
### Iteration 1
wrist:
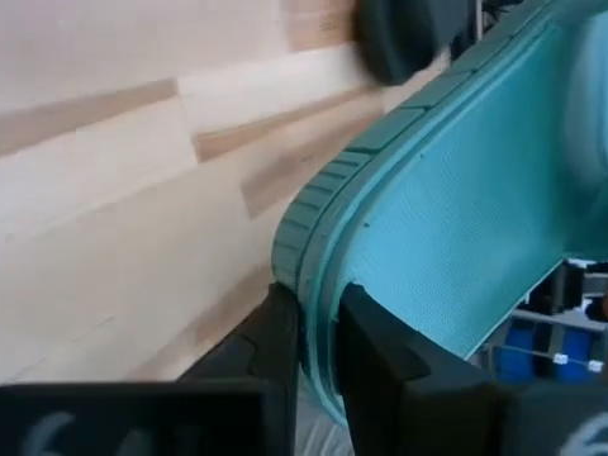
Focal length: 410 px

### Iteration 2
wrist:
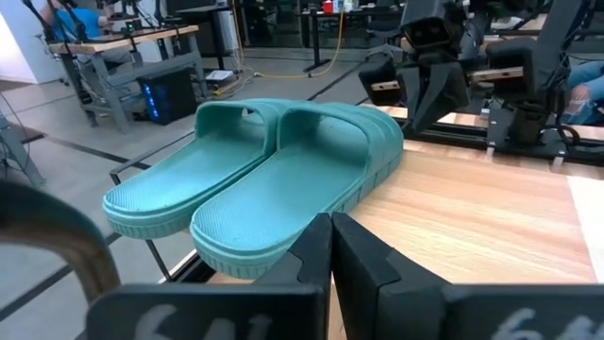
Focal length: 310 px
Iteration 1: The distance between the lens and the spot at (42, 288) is six inches.
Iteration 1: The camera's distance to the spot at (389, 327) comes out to three inches.
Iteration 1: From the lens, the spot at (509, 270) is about seven inches away.
